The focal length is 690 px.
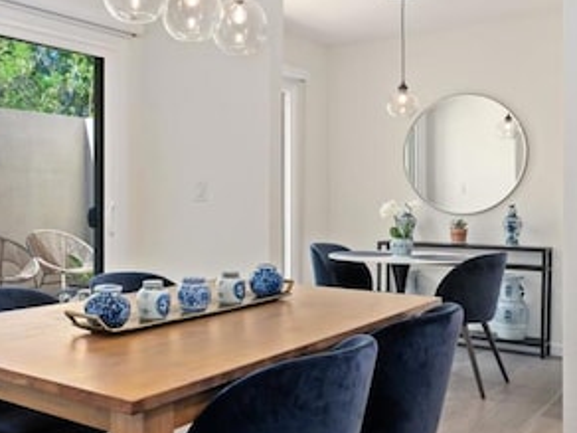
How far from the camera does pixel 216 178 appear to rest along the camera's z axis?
12.6ft

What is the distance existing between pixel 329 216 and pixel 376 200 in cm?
46

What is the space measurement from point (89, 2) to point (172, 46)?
21.0 inches

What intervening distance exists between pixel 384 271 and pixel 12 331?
4223 mm

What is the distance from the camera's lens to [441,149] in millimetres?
5621

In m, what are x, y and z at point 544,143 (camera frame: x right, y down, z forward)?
(1.79, -0.53, 5.27)

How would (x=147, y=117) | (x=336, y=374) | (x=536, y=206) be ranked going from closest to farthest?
1. (x=336, y=374)
2. (x=147, y=117)
3. (x=536, y=206)

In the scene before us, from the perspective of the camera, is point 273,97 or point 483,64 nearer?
point 273,97

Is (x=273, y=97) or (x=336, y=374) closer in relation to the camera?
(x=336, y=374)

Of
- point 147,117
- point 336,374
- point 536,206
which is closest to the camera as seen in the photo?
point 336,374

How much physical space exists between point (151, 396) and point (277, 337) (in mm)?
642

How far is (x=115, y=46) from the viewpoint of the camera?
12.8ft

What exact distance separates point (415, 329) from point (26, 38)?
2566mm

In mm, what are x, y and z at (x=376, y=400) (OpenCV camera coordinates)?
(239, 520, 2027)

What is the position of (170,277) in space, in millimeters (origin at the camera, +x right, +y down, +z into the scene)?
(-700, 361, 4020)

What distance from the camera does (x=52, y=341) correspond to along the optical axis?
1.70 m

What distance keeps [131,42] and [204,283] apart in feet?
7.56

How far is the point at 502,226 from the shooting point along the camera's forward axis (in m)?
5.41

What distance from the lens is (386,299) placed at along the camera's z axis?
8.71 feet

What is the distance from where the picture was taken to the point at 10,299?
2319 millimetres

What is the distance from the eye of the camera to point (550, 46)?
5207 millimetres

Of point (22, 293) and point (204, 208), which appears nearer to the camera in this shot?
point (22, 293)

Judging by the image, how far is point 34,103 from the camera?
3557 mm
